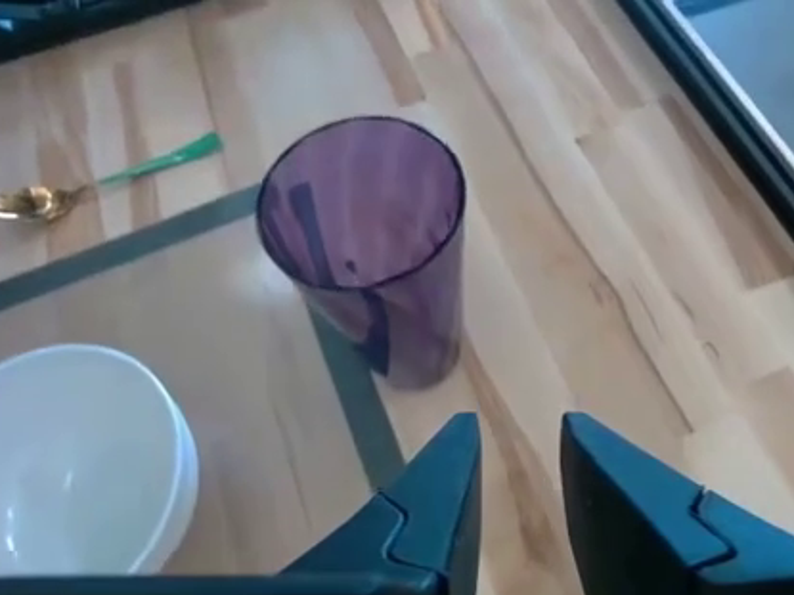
Suppose two grippers wait at opposite side edges of the image. Which one, left or right, has the longer reach to the white bowl at (44, 481)? Answer in JSON. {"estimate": "right"}
Would it be wrong to say the gripper is to the right of the purple cup in the wrist camera image? Answer in JSON. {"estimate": "no"}
Before grasping, the arm should get the white bowl at (44, 481) into the image centre. Should the camera yaw right or left? Answer in JSON. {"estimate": "left"}
